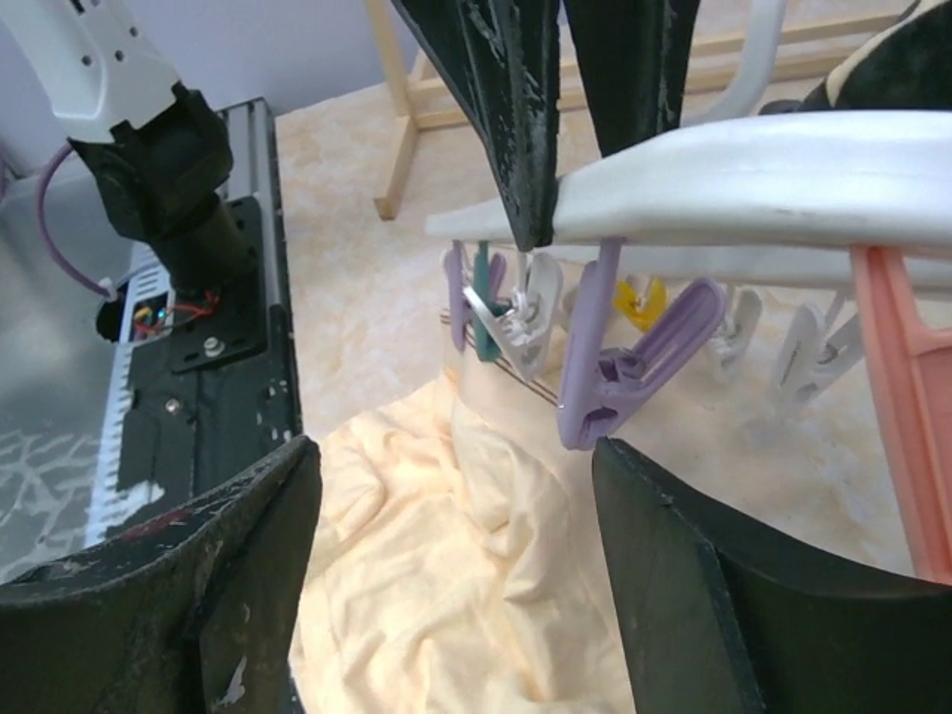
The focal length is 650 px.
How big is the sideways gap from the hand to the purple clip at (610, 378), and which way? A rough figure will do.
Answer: 4 centimeters to the right
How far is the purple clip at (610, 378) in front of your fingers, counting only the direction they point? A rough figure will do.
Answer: 2 centimeters
